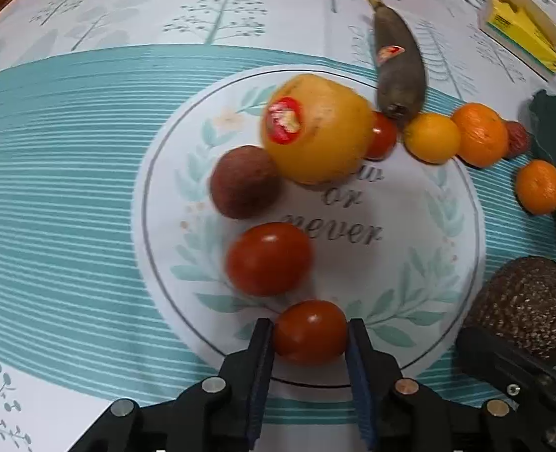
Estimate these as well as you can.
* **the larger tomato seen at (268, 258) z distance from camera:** 111 mm
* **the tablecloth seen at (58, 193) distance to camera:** 138 mm
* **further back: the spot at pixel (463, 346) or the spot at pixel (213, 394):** the spot at pixel (463, 346)
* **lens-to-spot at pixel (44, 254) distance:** 125 mm
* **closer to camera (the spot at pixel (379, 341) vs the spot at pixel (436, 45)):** the spot at pixel (379, 341)
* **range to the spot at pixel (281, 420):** 111 mm
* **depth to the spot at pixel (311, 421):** 112 mm
